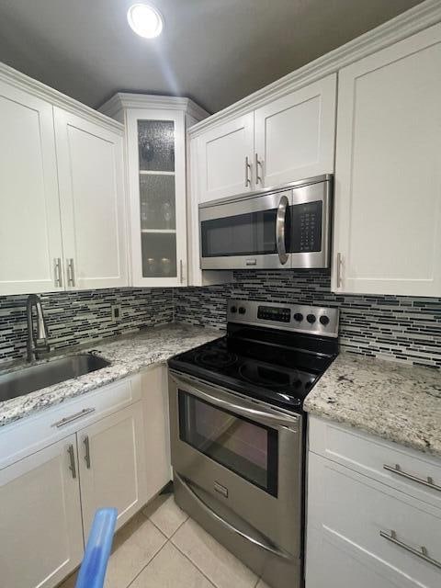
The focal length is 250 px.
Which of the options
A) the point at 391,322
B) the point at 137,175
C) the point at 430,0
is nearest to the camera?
the point at 430,0

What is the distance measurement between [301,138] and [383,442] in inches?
50.7

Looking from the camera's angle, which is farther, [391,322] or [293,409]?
[391,322]

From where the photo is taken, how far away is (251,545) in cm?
115

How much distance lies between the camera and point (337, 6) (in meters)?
1.03

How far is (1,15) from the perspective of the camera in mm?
1040

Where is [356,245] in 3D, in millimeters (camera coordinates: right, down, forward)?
(600, -212, 1099)

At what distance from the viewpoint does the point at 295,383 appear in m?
1.13

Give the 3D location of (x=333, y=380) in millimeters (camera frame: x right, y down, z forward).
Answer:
(499, 385, 1107)

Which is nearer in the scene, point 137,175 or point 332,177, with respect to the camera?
point 332,177

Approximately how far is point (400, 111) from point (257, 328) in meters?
1.29

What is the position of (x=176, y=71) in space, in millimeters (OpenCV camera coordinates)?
(-235, -1199, 1345)

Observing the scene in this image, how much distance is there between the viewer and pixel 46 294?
1.52 m

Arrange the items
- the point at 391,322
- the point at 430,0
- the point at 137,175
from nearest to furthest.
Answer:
1. the point at 430,0
2. the point at 391,322
3. the point at 137,175

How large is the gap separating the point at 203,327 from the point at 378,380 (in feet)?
4.28

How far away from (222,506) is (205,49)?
2257 millimetres

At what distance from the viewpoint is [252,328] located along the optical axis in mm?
1759

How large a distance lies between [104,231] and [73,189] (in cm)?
26

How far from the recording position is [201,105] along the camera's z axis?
5.39ft

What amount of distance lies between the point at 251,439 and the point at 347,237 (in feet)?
3.31

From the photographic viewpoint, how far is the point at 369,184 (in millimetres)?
1043

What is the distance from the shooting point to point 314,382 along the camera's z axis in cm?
109
